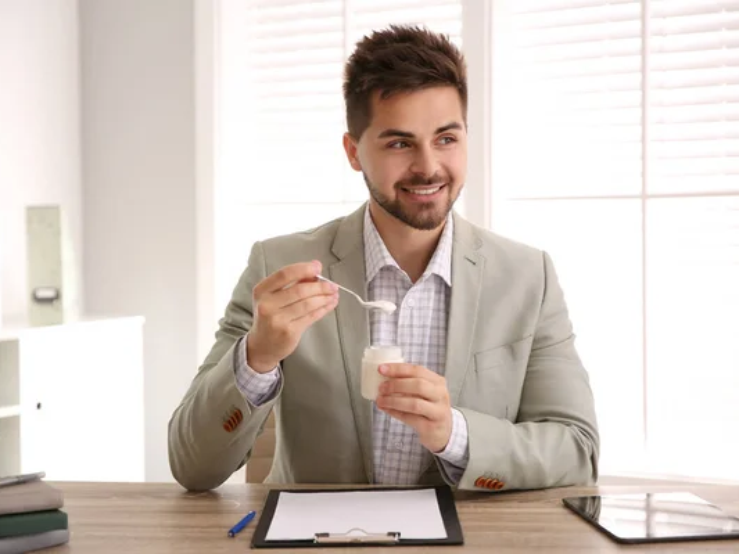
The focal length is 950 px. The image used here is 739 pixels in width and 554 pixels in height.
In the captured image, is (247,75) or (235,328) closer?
(235,328)

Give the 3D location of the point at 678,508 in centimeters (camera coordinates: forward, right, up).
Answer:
(141, 46, -35)

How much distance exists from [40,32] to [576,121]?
6.58 ft

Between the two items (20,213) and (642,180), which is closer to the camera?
(642,180)

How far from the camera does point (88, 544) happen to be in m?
1.29

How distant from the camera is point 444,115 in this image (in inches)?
72.2

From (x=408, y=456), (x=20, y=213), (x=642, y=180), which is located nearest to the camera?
(x=408, y=456)

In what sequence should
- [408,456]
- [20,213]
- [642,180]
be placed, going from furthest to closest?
[20,213] → [642,180] → [408,456]

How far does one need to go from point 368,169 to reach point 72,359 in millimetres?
1580

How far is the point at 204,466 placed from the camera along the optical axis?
1.62m

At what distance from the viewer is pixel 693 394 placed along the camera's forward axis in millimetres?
2885

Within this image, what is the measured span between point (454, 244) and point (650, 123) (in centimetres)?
127

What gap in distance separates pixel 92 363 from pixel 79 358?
65 mm

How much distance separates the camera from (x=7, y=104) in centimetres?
339

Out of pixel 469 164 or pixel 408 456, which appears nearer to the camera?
pixel 408 456

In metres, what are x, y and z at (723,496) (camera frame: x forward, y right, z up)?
(1.52, 0.57, -0.35)

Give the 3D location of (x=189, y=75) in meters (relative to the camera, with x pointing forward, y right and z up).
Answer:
(3.56, -0.68, 0.76)

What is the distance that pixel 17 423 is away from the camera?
9.32 feet

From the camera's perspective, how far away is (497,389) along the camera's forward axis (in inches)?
71.8

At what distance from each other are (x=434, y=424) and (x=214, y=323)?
214cm

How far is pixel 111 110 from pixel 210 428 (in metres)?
2.37

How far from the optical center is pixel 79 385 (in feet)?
10.1

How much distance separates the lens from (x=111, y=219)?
371cm
